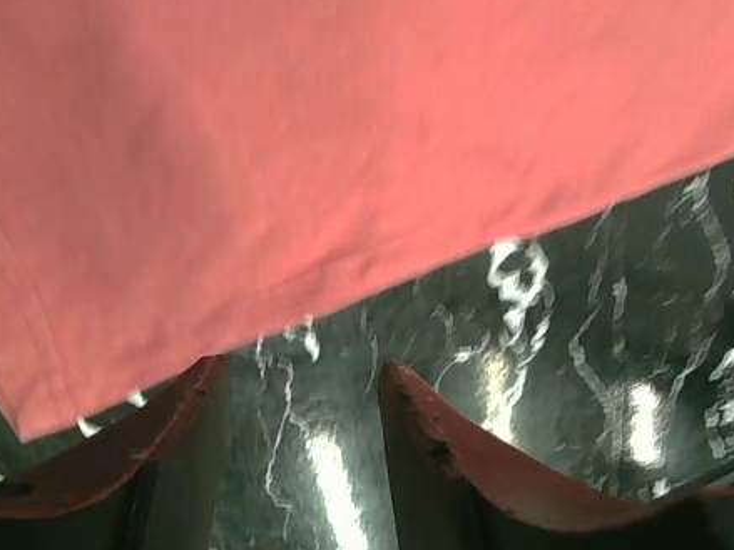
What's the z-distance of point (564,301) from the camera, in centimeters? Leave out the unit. 29
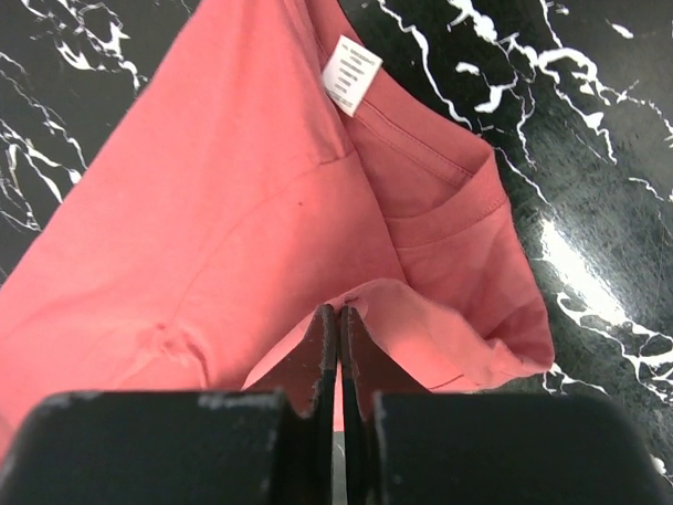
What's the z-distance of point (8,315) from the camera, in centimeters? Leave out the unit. 41
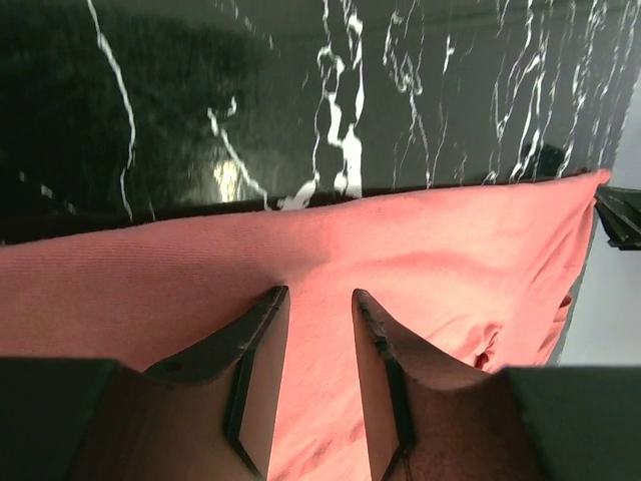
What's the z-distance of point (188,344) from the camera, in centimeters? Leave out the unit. 13
